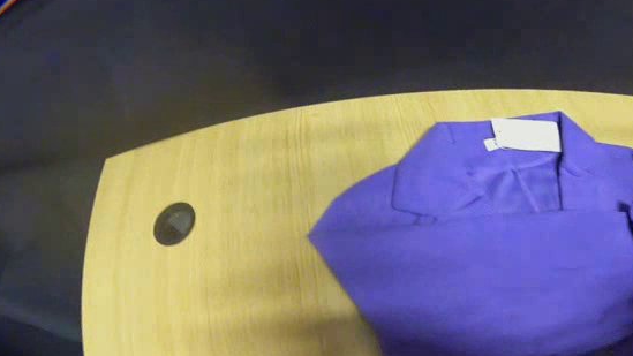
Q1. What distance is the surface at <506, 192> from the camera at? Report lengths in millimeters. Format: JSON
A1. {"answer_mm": 354}

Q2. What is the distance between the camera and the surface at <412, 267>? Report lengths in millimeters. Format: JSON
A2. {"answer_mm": 322}

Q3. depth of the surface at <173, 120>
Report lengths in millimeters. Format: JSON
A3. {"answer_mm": 466}

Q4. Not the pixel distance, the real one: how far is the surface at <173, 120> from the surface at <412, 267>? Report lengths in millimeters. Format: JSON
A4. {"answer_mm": 369}

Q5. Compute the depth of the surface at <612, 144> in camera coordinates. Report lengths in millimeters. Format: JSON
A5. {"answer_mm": 383}

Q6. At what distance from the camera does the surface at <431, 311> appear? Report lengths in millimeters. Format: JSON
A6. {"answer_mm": 292}

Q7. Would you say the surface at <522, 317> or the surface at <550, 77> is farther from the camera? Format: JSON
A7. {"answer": "surface at <550, 77>"}

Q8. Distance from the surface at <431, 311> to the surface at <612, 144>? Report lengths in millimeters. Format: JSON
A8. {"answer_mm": 367}

